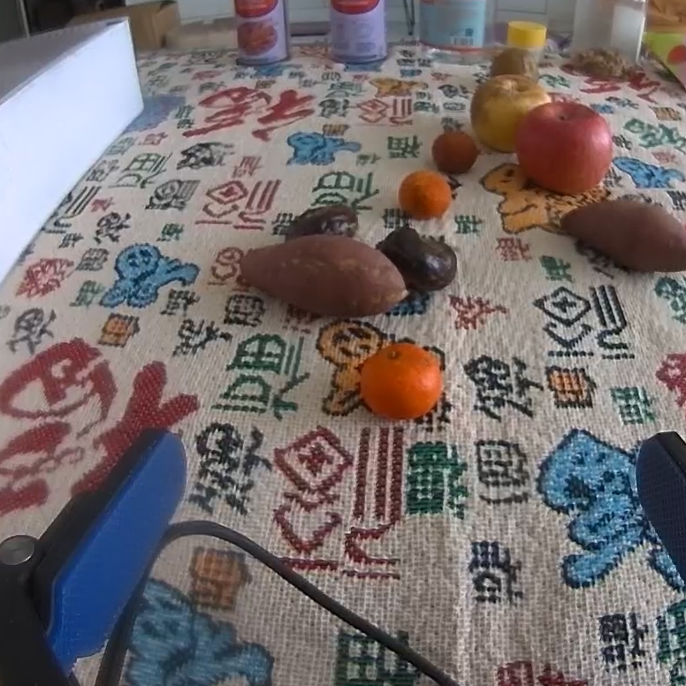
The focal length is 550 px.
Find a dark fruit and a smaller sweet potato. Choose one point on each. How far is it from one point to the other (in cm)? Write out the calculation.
Dark fruit: at (426, 262), depth ≈ 27.0 cm
Smaller sweet potato: at (314, 273), depth ≈ 25.3 cm
Gap in the image plane ≈ 5.3 cm
Depth gap = 27.0 - 25.3 = 1.7 cm
Distance = √(gap in the image plane² + depth gap²) = √(5.3² + 1.7²) = 5.6 cm
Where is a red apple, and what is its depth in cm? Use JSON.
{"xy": [564, 141], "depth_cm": 33.8}
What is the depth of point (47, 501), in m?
0.18
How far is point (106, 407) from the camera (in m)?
0.22
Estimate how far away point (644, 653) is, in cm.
14.3
